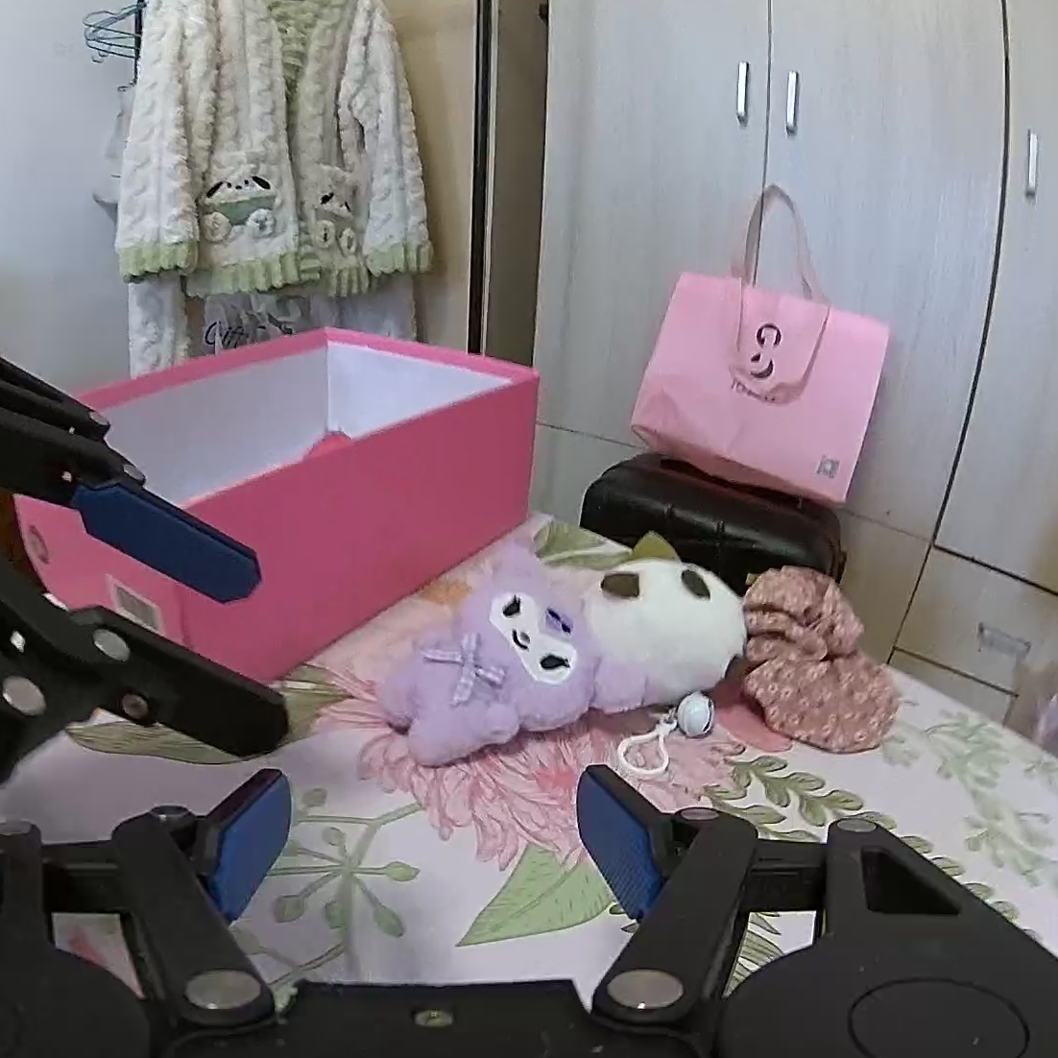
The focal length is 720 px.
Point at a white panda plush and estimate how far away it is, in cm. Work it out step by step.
Location: (671, 614)
Edge pixels: (618, 566), (719, 681)
Apparent size = √((719 - 618)² + (681 - 566)²) = 153 px
Physical size ≈ 7.3 cm
Distance from the camera = focal length · physical size / apparent size = 720 · 7.3 / 153 = 34.4 cm
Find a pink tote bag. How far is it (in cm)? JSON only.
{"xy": [757, 394], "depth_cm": 83.6}
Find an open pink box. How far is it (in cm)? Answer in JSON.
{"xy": [325, 509], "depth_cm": 33.4}
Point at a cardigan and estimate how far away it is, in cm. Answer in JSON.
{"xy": [268, 134], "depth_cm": 92.0}
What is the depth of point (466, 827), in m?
0.28
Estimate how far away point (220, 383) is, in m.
0.49
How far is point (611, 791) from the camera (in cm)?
11.7
